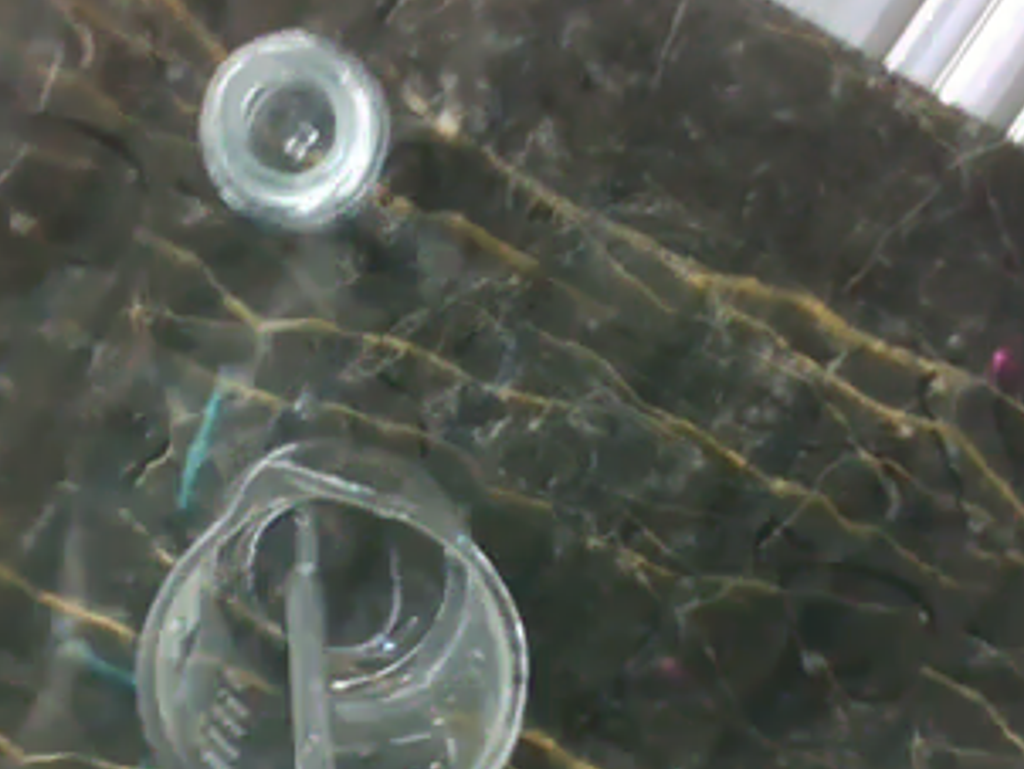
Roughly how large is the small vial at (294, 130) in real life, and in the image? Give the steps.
Actual size ≈ 4.7 cm
Edges: (252, 214), (336, 48)
Size in pixels = √((336 - 252)² + (214 - 48)²) = 186 px
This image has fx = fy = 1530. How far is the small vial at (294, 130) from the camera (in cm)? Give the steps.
Depth = focal length × actual size / size in pixels = 1530 × 4.7 / 186 = 38.7 cm
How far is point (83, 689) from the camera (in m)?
0.45
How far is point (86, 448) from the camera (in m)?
0.44
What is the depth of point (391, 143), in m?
0.42
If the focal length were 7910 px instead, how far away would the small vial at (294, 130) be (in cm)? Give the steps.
Depth = focal length × actual size / size in pixels = 7910 × 4.7 / 186 = 199.9 cm
